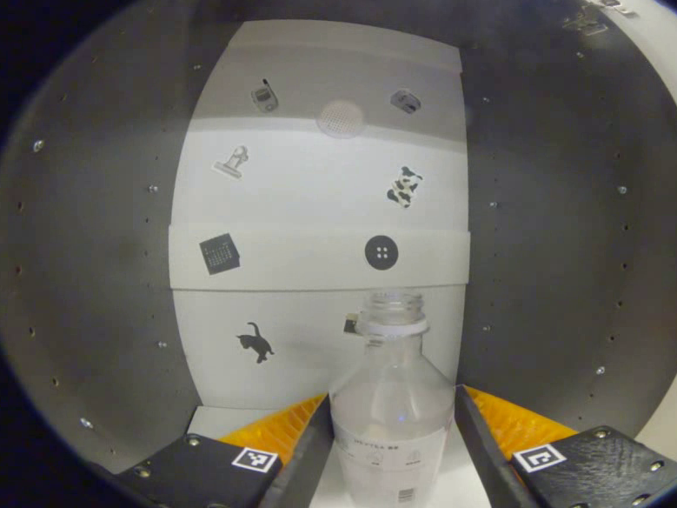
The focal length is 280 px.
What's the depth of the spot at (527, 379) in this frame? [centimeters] ~21.4 centimeters
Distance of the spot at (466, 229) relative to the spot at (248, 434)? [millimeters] ~348 millimeters
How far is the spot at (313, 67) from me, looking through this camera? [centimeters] ~29.7 centimeters
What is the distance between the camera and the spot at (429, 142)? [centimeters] ~32.7 centimeters
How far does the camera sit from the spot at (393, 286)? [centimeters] ~31.9 centimeters
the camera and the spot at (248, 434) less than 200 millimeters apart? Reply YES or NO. YES
